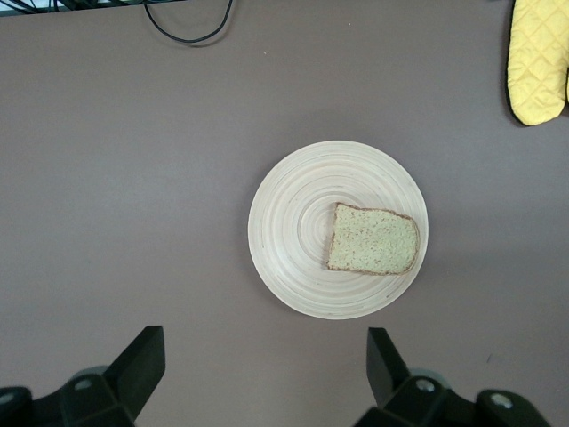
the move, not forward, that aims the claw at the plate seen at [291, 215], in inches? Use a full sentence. The gripper is lined up with the plate once it moves 0.6 inches to the right and 1.1 inches up.
